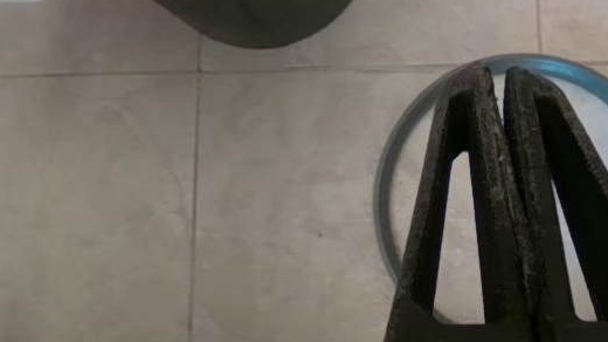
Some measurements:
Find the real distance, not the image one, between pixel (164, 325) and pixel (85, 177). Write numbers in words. fourteen centimetres
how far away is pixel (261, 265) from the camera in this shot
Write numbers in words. sixty-five centimetres
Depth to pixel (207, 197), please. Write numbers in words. sixty-seven centimetres
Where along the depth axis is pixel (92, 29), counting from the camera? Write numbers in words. seventy centimetres
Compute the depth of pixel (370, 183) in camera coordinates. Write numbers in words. sixty-four centimetres
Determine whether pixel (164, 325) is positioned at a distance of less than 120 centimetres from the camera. yes
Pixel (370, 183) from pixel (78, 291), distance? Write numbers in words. twenty-six centimetres
